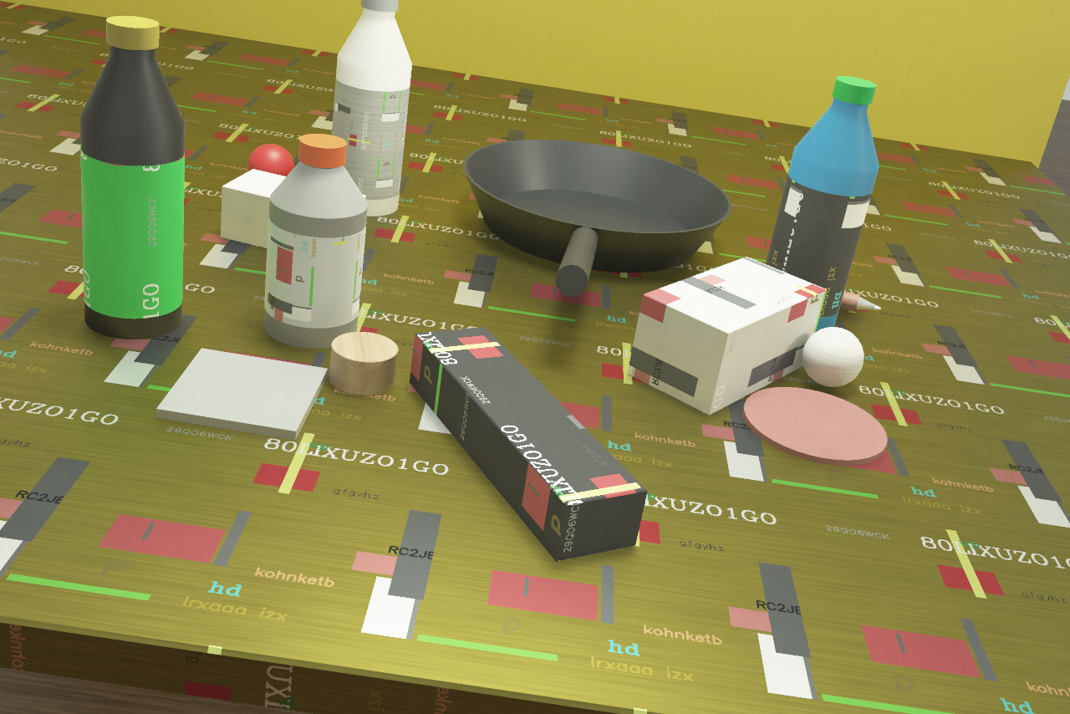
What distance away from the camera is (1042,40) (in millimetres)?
1487

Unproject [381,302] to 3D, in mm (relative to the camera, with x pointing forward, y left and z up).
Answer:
(889, 113, 40)

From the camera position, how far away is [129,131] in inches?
28.42

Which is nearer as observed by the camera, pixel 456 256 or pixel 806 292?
pixel 806 292

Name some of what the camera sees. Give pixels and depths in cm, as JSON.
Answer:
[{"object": "ball", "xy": [271, 160], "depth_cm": 103.9}, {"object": "bottle", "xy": [132, 190], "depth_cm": 73.8}]

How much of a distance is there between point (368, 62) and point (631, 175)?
11.87 inches

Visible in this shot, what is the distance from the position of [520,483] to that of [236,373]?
20.8 cm

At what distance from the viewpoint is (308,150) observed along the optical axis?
0.766 m

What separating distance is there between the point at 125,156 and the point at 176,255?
77 millimetres

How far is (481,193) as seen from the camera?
101.4 cm

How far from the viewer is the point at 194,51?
56.97 inches

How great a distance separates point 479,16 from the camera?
150.9 cm

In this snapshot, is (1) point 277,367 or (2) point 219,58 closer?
(1) point 277,367

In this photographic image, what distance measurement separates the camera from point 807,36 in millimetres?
1499

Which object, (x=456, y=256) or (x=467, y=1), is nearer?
(x=456, y=256)

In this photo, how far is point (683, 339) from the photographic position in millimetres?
800

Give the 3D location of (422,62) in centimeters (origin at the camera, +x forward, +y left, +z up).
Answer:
(153.8, 14.3, 37.4)

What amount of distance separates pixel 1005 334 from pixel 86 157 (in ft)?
2.378
